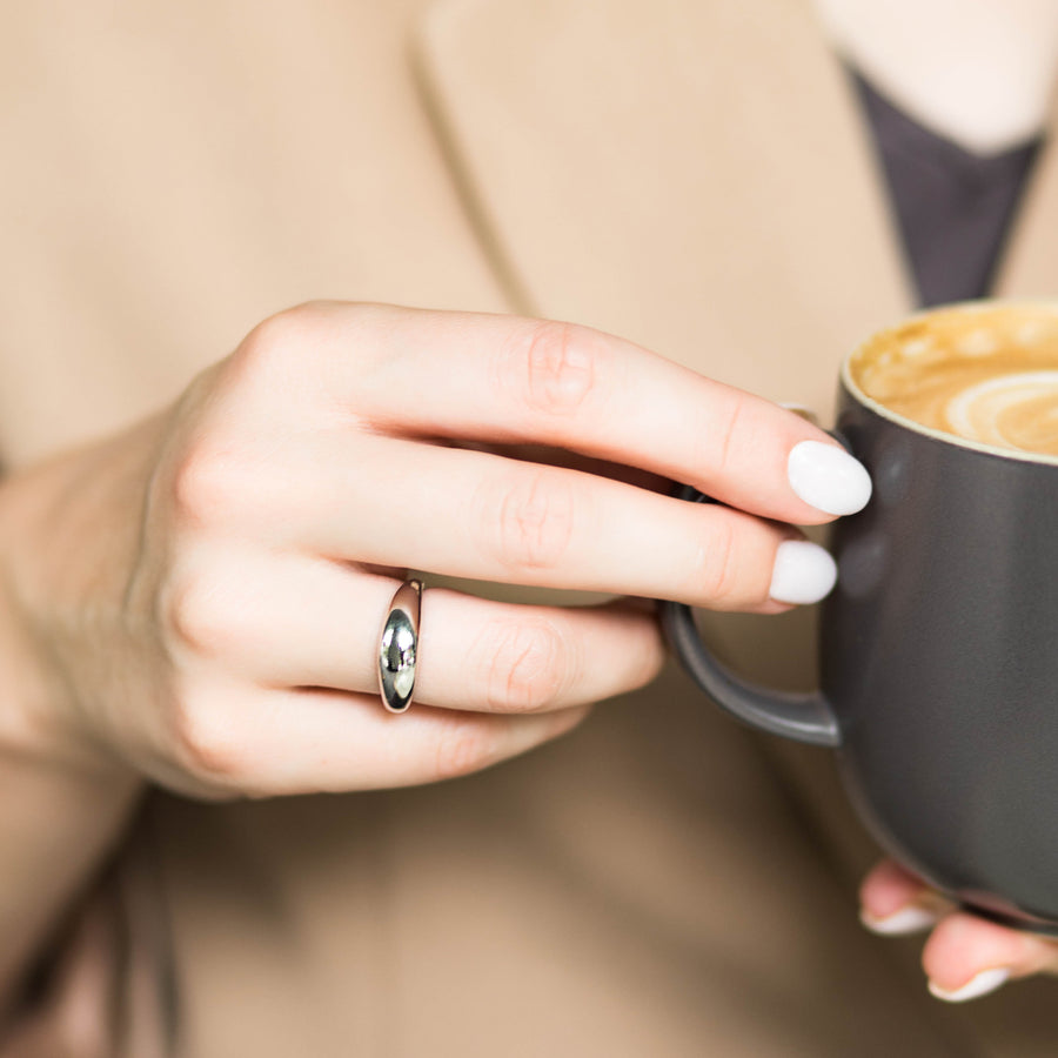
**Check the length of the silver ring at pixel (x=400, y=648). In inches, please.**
0.7 inches

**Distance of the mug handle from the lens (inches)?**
10.1 inches

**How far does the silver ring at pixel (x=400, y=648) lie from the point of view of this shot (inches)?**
9.1 inches

